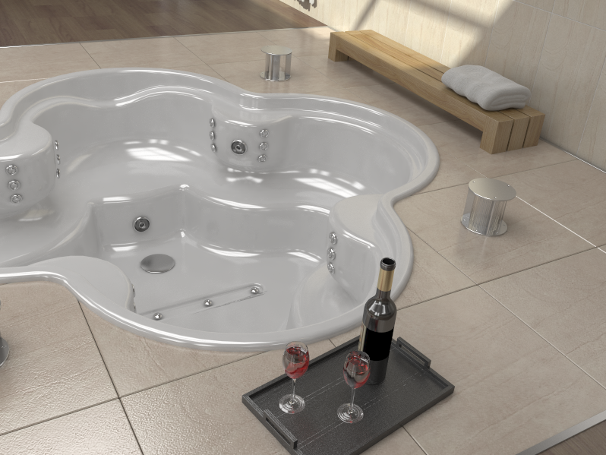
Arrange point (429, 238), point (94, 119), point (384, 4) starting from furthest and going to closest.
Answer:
point (384, 4) → point (94, 119) → point (429, 238)

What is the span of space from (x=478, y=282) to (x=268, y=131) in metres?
1.33

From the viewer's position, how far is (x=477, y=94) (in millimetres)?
2680

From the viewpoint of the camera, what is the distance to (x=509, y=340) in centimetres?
168

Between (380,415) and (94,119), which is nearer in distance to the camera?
(380,415)

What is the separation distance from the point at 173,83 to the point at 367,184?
1.03m

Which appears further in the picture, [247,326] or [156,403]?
[247,326]

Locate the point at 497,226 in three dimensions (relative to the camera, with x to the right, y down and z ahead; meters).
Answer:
(0.62, 0.00, 2.13)

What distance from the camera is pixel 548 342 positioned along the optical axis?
5.53 feet

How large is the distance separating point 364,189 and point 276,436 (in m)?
1.79

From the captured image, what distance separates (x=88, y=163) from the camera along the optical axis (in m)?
3.12

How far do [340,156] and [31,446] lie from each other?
201 cm

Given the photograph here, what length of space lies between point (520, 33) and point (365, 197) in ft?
3.65

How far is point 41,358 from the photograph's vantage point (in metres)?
1.51

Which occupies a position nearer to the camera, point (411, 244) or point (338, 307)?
point (411, 244)

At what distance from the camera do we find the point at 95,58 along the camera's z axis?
329 cm

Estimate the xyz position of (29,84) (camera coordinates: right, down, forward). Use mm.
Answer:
(-1177, -615, 2919)

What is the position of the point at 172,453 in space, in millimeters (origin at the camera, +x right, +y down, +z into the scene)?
(-251, 435, 1319)

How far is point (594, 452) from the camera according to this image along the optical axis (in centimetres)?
139

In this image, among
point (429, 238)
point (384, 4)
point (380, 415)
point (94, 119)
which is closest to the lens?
point (380, 415)

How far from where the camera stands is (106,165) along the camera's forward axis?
3.16 m

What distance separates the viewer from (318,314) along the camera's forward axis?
234 cm

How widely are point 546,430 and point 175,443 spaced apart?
773mm
